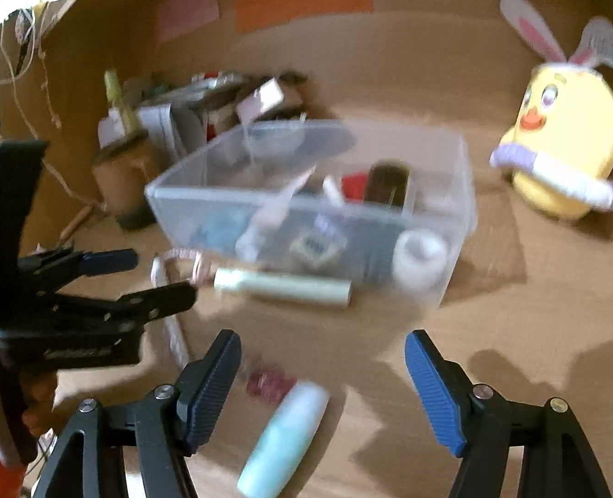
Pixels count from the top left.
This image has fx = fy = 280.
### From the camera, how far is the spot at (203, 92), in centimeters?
It's about 30.4 centimeters away.

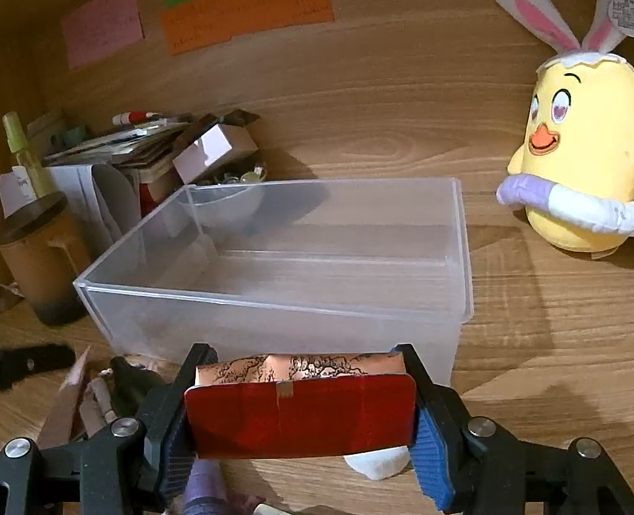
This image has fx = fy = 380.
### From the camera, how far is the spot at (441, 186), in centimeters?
It's about 29.1 centimeters away.

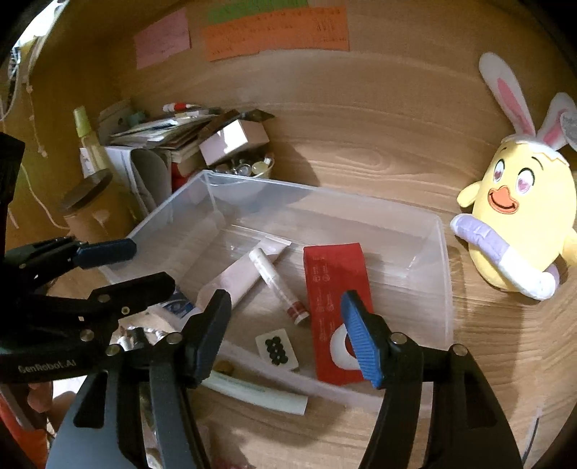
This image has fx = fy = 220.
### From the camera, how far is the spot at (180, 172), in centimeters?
It's about 27.6 centimeters away.

